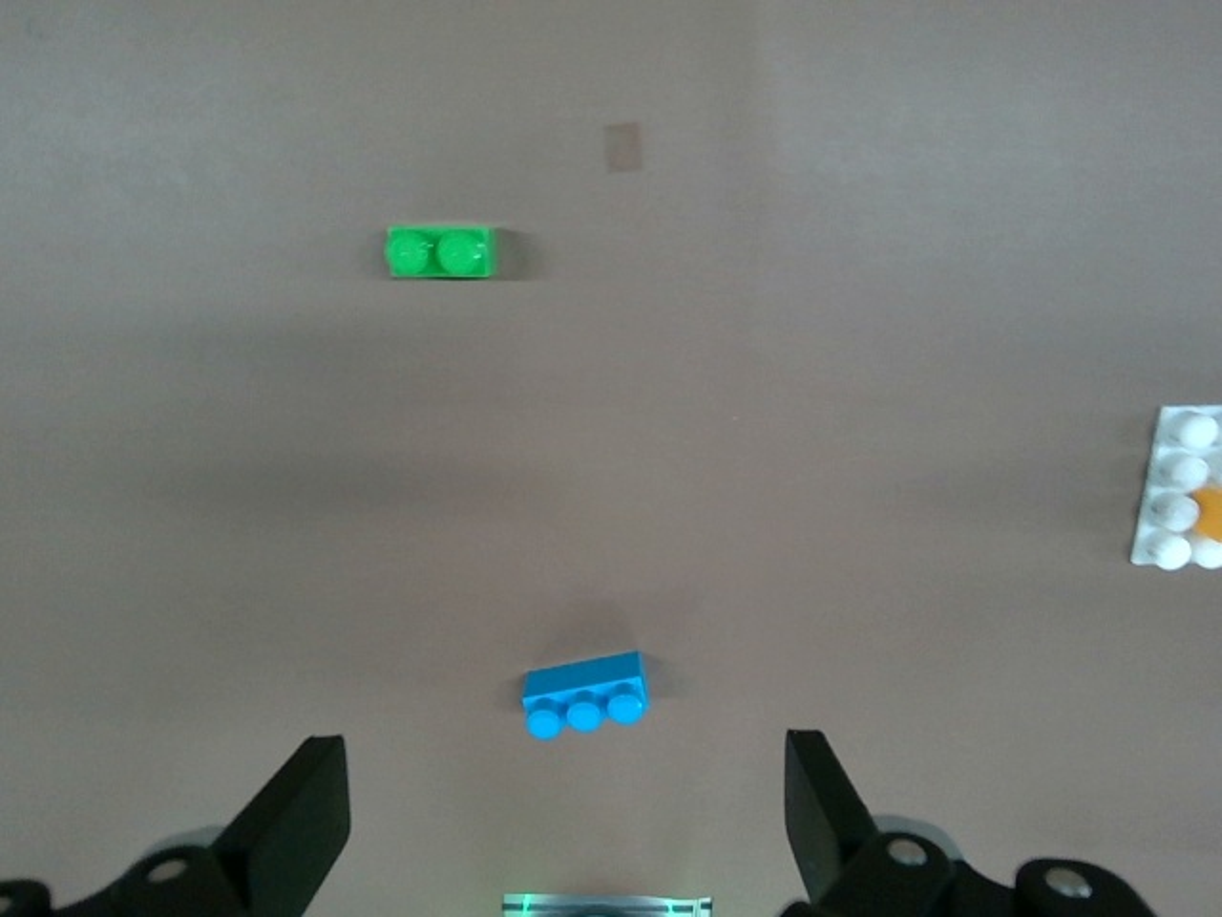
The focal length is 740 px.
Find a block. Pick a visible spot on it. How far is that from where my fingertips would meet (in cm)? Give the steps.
Where the fingertips would meet: pixel (570, 746), depth ≈ 16.4 cm
Block: pixel (579, 696), depth ≈ 57.2 cm
Ahead = object depth - fingertip depth = 57.2 - 16.4 = 40.8 cm
Right of the fingertips ≈ -1.9 cm
Down from the fingertips ≈ 11.5 cm
Straight-line distance = sqrt(ahead^2 + right^2 + down^2) = sqrt(40.8^2 + (-1.9)^2 + 11.5^2) = 42.4 cm
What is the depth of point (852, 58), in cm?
46.8
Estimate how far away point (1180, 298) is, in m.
0.517
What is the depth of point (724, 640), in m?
0.604
